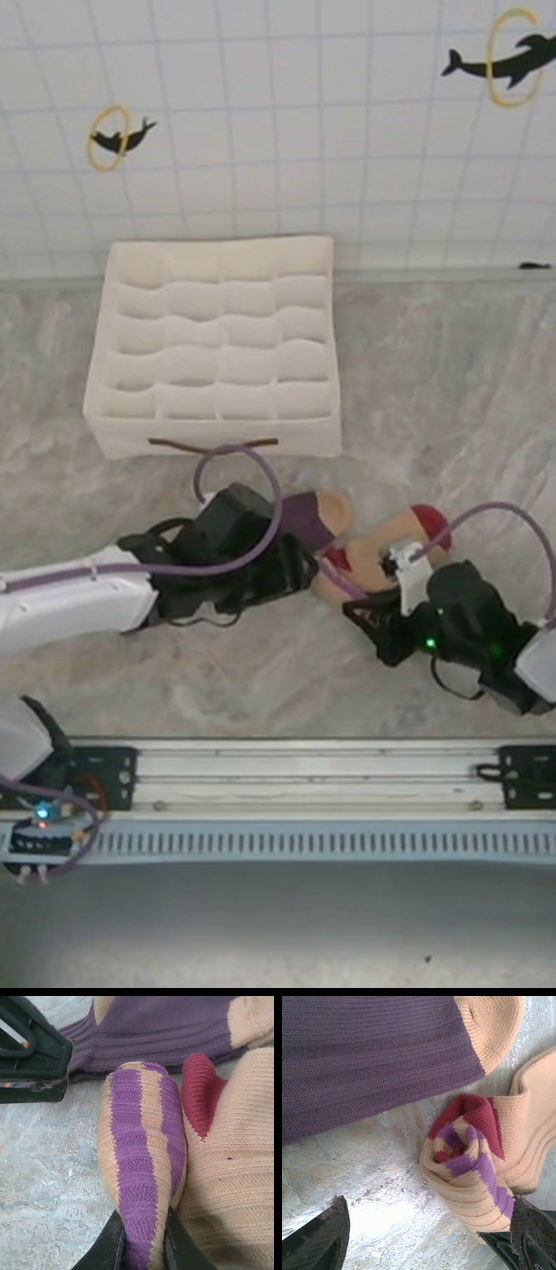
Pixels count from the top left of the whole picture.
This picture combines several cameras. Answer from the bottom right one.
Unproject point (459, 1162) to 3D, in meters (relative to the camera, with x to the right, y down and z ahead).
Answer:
(0.020, 0.015, 0.115)

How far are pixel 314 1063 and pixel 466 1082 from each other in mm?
82

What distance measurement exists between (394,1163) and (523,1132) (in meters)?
0.09

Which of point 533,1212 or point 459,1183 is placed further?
point 459,1183

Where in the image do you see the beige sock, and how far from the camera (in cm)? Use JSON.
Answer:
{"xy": [535, 1125], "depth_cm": 18.3}

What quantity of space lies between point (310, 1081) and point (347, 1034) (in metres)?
0.03

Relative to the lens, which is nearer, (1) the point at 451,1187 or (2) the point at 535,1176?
(1) the point at 451,1187

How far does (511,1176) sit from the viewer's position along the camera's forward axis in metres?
0.16

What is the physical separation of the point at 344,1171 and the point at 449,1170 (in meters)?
0.05

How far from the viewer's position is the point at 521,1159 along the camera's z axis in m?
0.17

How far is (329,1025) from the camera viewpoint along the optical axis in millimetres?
98

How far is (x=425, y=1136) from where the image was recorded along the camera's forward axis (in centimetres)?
14.5

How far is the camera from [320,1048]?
0.10 meters

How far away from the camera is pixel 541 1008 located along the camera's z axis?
7.42 inches

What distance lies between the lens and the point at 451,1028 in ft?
0.42

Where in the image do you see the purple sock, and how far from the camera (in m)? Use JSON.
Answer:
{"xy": [345, 1065], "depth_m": 0.105}

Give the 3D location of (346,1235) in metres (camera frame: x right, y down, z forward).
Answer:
(-0.029, 0.041, 0.094)

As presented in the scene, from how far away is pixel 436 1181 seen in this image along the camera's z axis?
4.91 inches

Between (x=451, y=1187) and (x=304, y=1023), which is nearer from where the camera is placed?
(x=304, y=1023)
